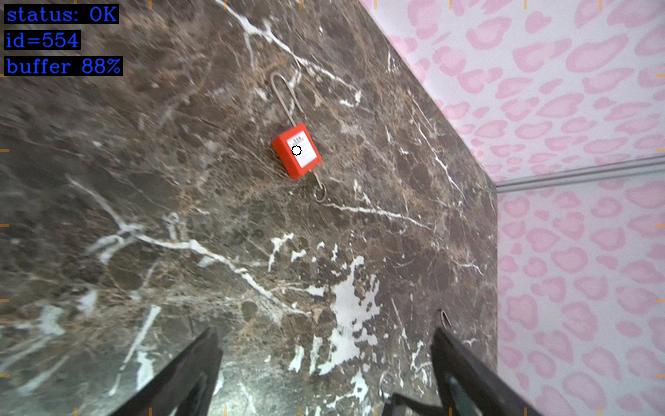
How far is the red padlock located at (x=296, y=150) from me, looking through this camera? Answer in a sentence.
The camera's distance to the red padlock located at (x=296, y=150) comes out to 24.9 centimeters.

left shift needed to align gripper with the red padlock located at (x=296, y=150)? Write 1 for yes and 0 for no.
1

